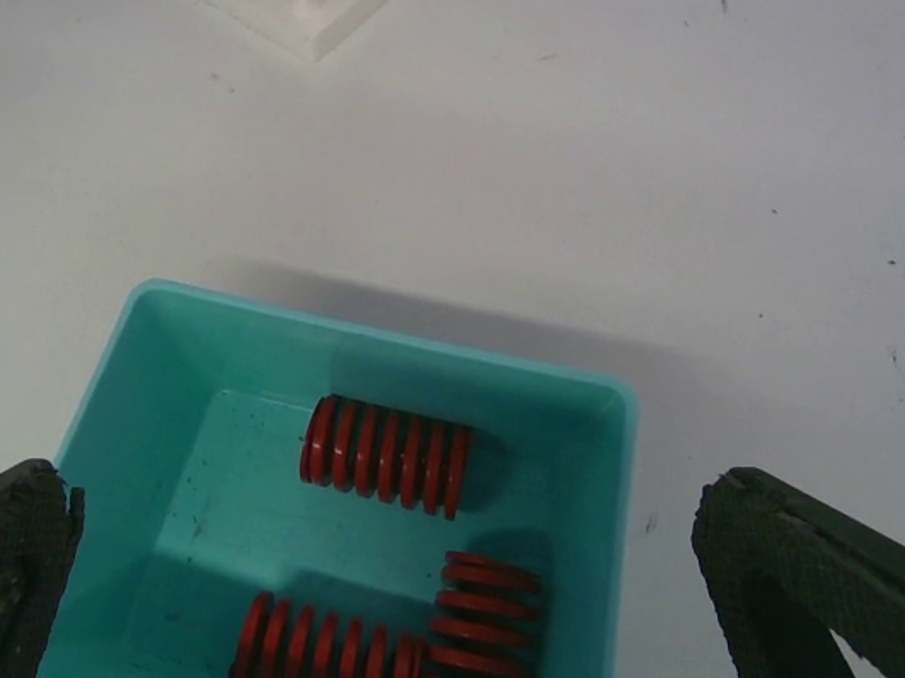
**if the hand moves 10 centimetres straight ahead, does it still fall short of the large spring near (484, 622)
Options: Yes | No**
No

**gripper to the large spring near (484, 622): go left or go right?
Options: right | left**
right

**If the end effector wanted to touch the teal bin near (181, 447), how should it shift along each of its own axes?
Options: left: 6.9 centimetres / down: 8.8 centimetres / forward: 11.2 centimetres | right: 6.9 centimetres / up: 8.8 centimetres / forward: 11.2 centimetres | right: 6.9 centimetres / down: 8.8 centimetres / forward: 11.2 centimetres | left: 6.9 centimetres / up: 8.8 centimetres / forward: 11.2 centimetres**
left: 6.9 centimetres / down: 8.8 centimetres / forward: 11.2 centimetres

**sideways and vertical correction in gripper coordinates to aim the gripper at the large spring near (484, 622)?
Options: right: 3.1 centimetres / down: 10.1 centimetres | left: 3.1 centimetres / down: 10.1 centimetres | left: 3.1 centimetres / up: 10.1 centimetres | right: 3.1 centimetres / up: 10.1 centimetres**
right: 3.1 centimetres / down: 10.1 centimetres

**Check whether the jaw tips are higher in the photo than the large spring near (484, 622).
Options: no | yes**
yes

